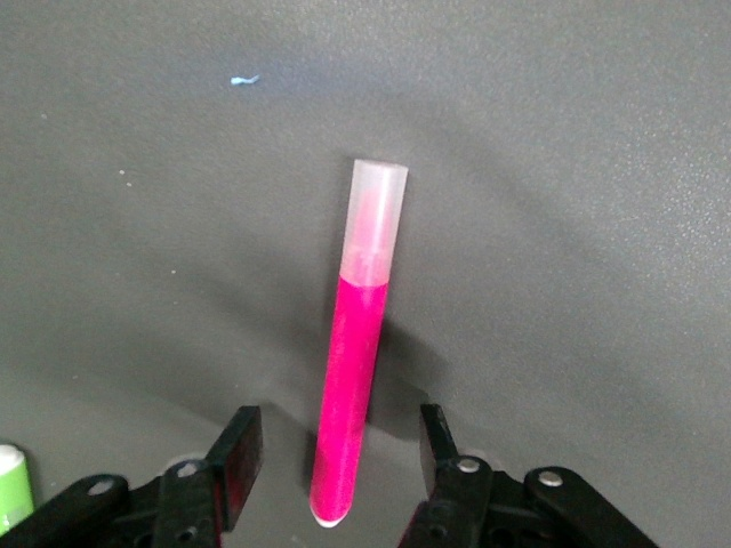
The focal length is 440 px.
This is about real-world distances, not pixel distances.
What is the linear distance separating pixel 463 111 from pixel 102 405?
0.166 metres

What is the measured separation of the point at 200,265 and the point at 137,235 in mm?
23

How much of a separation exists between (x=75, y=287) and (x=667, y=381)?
20.4 centimetres

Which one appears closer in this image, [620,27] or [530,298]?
[620,27]

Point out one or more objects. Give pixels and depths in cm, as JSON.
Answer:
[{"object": "pink marker", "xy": [354, 388], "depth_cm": 14.6}]

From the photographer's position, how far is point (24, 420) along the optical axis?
17.3cm

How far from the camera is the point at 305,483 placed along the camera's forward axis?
172mm

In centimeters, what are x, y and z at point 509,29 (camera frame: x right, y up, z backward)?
(3.8, 6.7, -11.7)

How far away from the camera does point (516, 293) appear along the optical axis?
0.461 feet

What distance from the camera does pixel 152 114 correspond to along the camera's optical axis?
0.132 meters

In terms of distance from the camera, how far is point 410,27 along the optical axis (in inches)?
4.70

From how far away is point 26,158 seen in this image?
0.140m

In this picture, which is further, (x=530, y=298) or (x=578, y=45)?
(x=530, y=298)

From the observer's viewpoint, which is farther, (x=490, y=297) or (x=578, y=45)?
(x=490, y=297)

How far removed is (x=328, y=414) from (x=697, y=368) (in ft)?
0.403

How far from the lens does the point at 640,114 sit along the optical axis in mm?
121

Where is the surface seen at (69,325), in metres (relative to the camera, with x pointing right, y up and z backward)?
(-0.108, -0.017, -0.158)

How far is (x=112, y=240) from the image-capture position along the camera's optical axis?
14.6 cm
